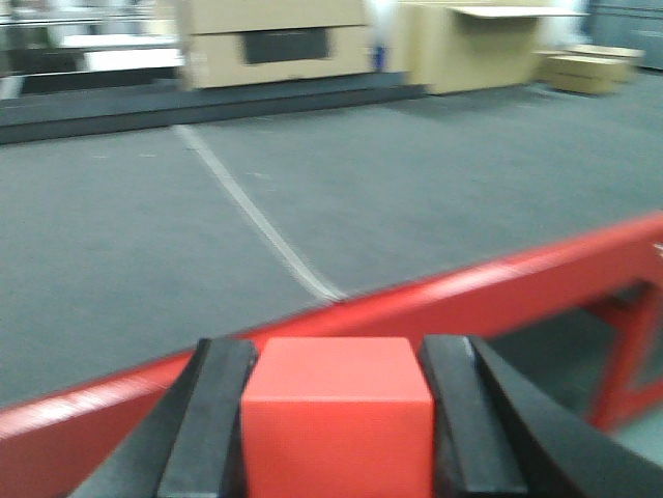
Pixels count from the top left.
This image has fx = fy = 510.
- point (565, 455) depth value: 0.071 metres
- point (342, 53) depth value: 1.401 metres
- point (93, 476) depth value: 0.077 metres
